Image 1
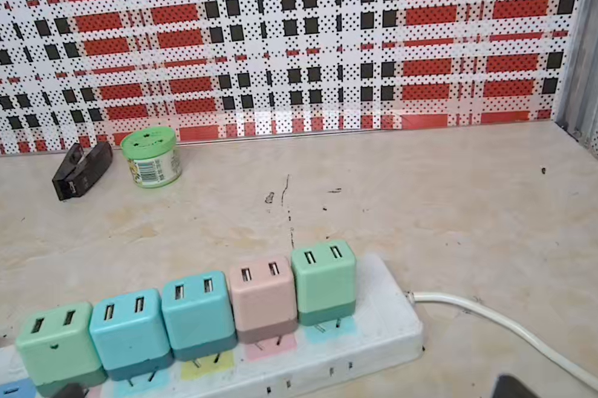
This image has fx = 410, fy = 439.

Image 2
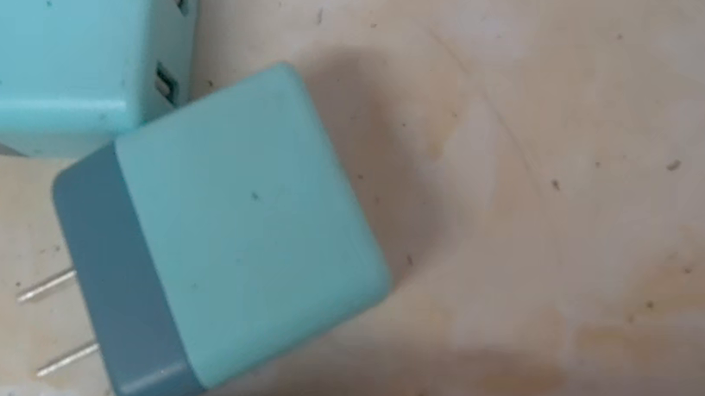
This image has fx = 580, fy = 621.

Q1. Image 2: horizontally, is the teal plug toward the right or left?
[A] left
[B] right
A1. A

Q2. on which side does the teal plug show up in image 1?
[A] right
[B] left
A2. B

